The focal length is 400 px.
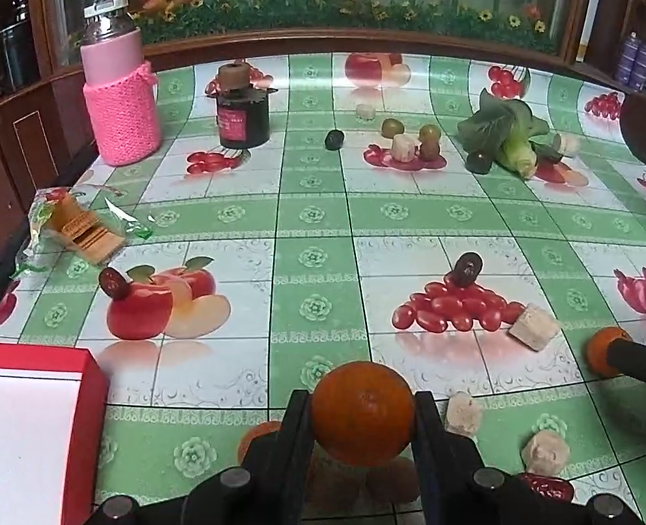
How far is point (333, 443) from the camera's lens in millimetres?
101

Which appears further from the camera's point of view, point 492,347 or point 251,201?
point 251,201

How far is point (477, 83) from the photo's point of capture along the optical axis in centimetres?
50.7

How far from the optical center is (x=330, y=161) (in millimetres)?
396

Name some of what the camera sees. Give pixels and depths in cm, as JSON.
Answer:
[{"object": "dark jar", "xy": [242, 115], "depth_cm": 39.3}, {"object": "pink jar", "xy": [120, 101], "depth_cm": 35.3}]

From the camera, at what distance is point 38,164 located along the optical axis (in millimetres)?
1129

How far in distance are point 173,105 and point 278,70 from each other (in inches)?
6.06

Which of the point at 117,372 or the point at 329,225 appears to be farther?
the point at 329,225

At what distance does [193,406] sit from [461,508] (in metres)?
0.169

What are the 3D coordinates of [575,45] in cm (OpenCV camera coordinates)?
(87.3, -81.1, 108.5)

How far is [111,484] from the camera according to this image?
163 mm

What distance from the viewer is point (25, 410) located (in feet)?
0.585

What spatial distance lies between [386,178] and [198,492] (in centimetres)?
33.9

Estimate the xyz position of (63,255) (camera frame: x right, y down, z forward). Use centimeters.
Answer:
(-22.4, -1.0, 29.5)

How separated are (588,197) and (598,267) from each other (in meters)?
0.131

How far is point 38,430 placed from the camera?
0.562ft

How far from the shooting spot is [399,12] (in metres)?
1.091
